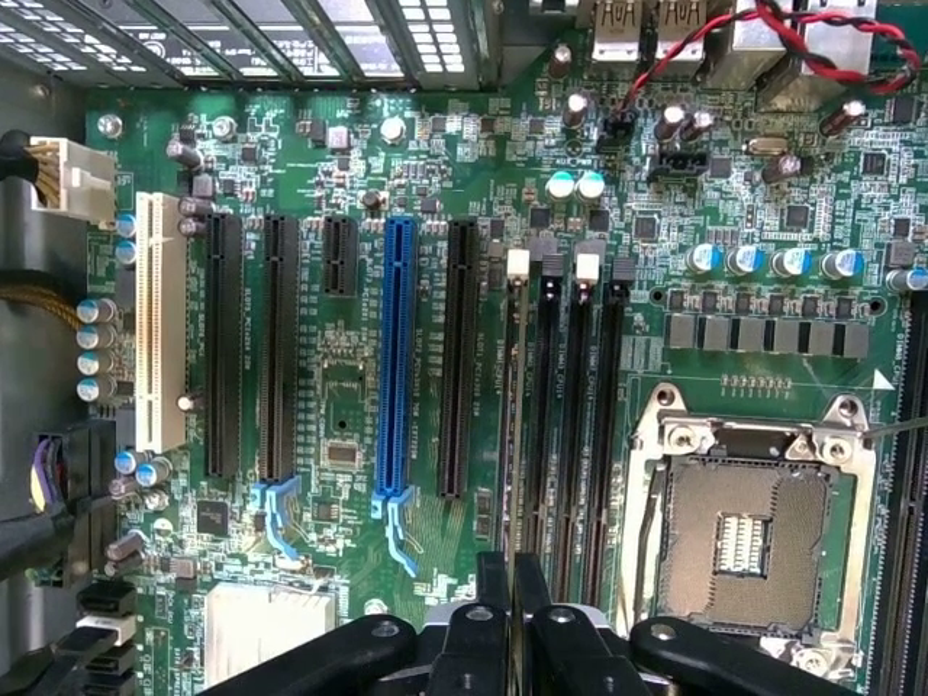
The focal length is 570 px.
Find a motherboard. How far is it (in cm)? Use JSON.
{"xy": [416, 332], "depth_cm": 19.4}
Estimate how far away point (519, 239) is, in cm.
18.7
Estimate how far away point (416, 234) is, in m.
0.189
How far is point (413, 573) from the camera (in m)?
0.183
